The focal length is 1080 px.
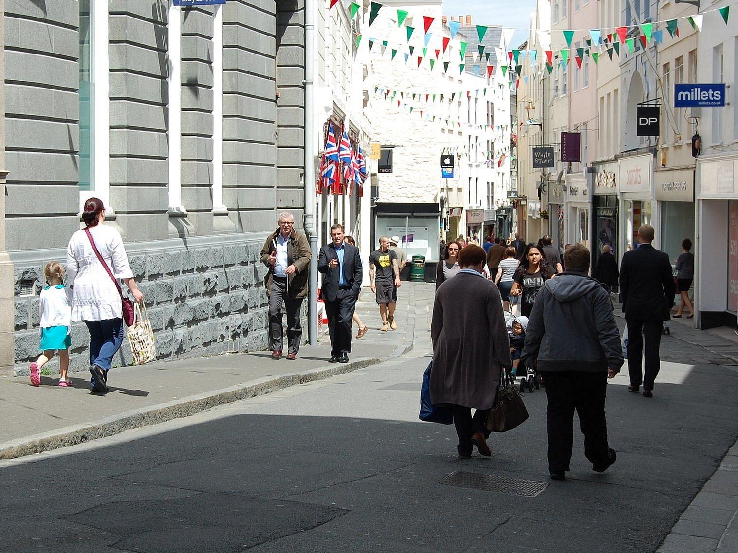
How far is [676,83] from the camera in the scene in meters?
25.3

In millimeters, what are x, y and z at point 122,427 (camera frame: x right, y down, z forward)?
(-2182, 1339, 9667)

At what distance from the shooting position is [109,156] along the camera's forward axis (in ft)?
45.7

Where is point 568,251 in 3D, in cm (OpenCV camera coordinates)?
(154, -19, 834)

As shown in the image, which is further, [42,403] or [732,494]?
[42,403]

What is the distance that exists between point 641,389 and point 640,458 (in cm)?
491

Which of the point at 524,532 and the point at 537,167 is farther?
the point at 537,167

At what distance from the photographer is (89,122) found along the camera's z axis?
13.7 metres

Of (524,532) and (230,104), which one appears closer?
(524,532)

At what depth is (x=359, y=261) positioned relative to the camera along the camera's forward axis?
16025 mm

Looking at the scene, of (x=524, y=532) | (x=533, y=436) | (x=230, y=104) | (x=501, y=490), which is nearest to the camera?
(x=524, y=532)

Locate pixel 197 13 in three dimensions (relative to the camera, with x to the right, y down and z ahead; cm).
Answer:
(-249, -383, 1582)

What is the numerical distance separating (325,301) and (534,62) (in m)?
53.7

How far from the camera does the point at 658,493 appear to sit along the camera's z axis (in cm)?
759

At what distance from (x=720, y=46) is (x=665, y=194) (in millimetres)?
5568

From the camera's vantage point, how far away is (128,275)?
1037 centimetres

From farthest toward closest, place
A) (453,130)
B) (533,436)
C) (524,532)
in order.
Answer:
(453,130)
(533,436)
(524,532)

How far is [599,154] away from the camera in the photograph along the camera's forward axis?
38.8m

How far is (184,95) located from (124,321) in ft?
19.8

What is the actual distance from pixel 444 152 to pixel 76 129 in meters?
45.9

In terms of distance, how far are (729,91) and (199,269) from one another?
11.8 metres

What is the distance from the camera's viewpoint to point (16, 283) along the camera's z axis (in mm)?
11482

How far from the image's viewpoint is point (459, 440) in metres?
8.53
